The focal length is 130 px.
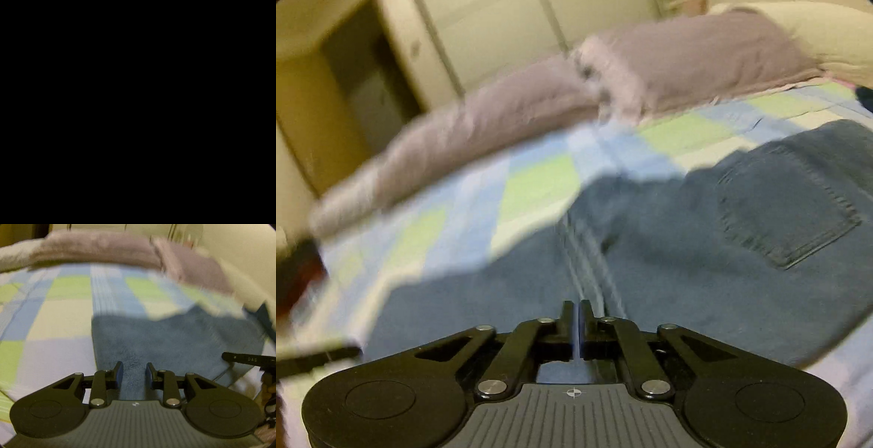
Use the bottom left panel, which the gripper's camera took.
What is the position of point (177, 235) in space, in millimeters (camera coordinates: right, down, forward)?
(753, -1719, 1675)

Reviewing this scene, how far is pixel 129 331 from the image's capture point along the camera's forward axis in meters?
0.232

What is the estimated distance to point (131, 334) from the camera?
0.230 meters

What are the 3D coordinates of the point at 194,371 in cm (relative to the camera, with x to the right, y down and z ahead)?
(10.2, 6.5, 19.8)

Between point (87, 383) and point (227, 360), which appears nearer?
point (87, 383)

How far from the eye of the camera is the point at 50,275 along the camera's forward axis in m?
0.414

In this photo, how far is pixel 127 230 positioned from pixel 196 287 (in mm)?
1794

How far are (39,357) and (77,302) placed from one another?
19.3cm

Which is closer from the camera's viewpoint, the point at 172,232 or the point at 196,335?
the point at 196,335

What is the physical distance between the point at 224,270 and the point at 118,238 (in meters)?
1.039

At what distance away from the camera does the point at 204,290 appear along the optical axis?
69.6 centimetres

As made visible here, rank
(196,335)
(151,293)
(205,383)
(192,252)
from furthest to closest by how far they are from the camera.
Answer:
(192,252)
(151,293)
(196,335)
(205,383)

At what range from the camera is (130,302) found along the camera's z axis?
366mm

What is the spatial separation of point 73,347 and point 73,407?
171 millimetres

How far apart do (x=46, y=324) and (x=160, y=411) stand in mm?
273

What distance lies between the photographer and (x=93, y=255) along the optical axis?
0.541 meters

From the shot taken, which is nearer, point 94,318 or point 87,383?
point 87,383

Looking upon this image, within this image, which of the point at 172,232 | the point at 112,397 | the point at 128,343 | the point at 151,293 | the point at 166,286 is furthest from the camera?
the point at 172,232

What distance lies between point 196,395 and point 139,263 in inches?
28.05

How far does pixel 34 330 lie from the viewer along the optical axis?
0.676ft

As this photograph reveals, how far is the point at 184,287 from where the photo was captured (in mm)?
612

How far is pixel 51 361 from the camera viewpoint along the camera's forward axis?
0.172m

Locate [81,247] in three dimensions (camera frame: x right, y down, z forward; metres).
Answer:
(-0.261, -0.420, 0.490)
